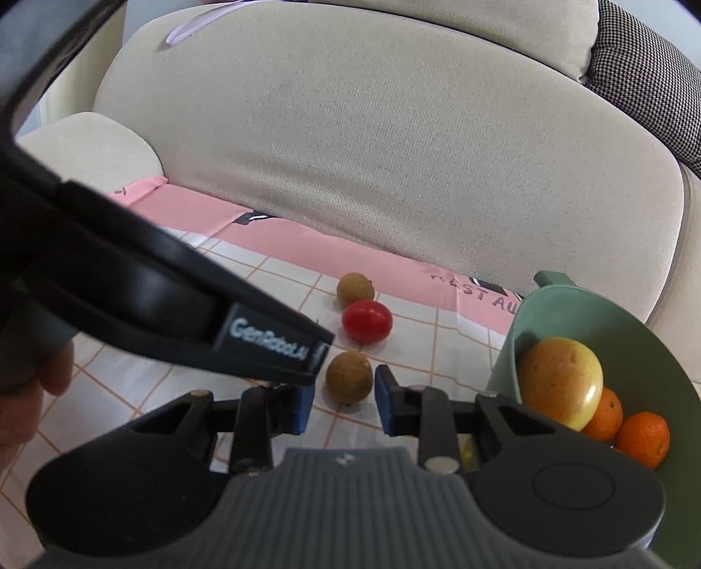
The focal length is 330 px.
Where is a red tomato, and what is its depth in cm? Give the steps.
Pixel: (366, 321)
Endpoints: (341, 322), (392, 322)
Size in the image = 392 - 341 = 51 px
Actual size ≈ 3.2 cm
Depth = focal length · actual size / size in the image = 330 · 3.2 / 51 = 20.7 cm
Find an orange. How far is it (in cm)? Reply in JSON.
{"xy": [607, 419], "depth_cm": 15.1}
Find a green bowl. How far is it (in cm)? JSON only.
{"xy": [595, 314], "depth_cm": 17.5}
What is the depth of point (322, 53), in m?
0.304
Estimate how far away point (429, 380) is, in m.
0.194
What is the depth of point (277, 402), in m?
0.100
